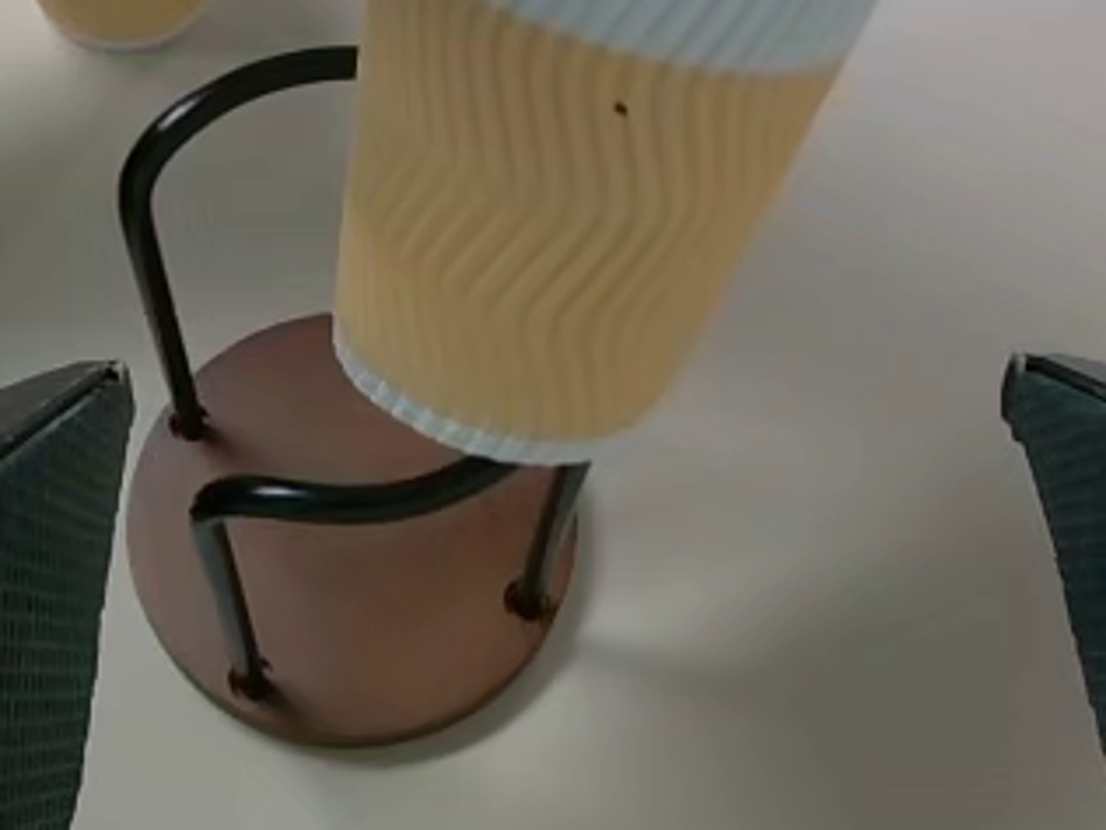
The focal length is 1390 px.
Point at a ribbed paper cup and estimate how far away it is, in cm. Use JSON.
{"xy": [607, 33], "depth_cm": 16.1}
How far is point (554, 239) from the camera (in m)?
0.18
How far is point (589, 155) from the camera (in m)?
0.17
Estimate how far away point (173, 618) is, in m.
0.31
